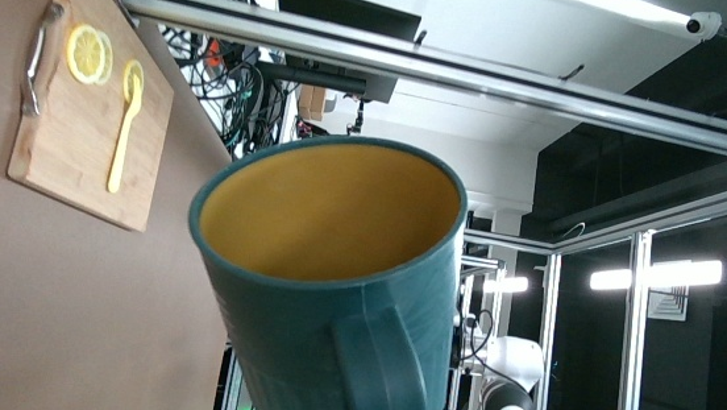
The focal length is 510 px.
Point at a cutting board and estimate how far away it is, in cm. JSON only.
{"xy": [62, 152], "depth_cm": 53.9}
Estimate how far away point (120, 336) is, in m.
0.826
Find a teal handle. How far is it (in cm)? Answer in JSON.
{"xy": [376, 356], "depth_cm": 12.1}
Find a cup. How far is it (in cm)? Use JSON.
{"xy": [329, 237], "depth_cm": 18.8}
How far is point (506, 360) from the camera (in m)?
1.300
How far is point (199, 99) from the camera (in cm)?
104.0
